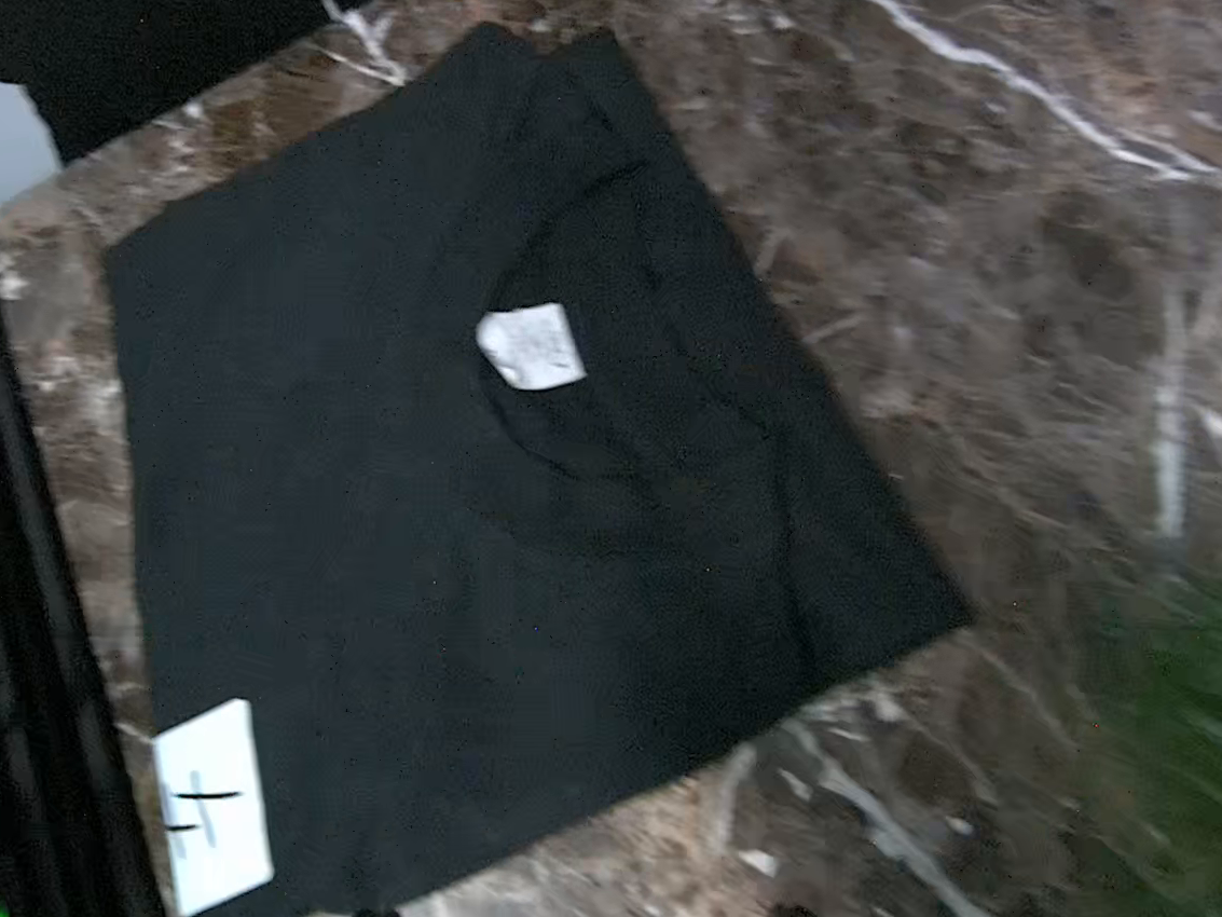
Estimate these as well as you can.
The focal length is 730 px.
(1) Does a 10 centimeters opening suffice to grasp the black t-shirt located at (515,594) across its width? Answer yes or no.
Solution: no
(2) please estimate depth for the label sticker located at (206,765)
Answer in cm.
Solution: 22.7 centimeters
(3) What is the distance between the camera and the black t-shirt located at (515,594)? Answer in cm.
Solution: 21.9 centimeters
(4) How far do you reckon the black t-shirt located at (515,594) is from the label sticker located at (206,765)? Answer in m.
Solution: 0.110 meters
